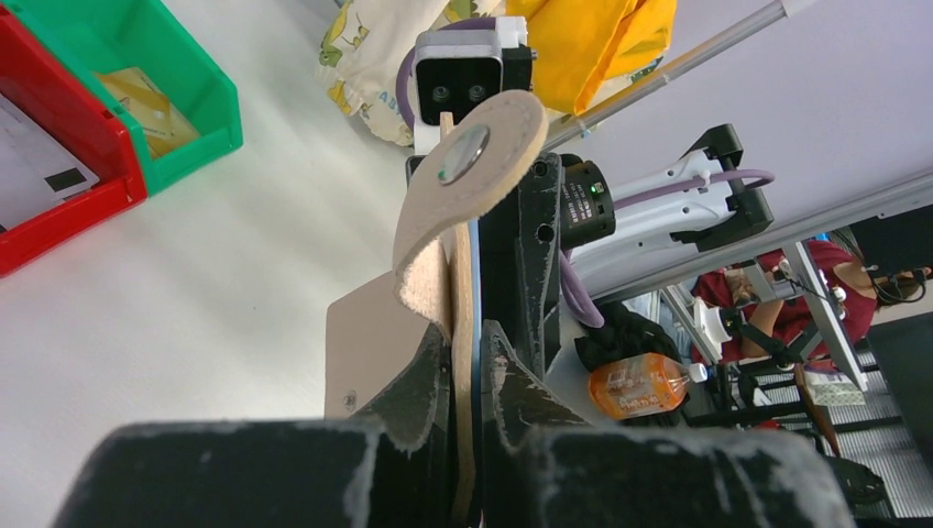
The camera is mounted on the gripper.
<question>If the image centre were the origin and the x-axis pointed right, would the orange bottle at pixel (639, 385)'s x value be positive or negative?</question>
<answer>positive</answer>
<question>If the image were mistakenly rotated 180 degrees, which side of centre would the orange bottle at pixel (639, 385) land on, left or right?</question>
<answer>left</answer>
